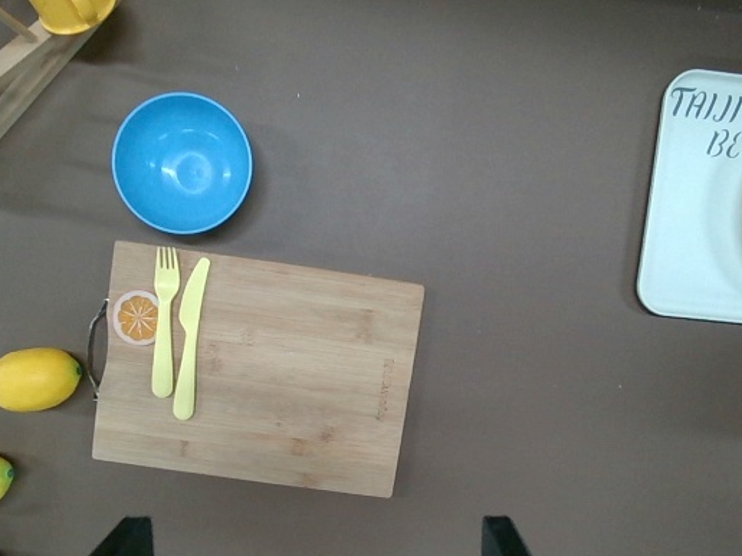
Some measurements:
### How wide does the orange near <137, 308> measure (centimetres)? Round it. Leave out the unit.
5

